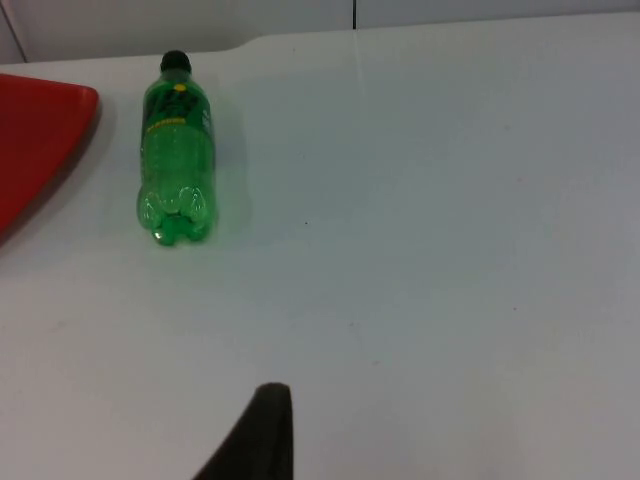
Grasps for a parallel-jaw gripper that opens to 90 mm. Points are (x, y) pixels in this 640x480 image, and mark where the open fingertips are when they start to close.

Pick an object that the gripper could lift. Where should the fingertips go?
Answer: [[136, 136], [223, 127]]

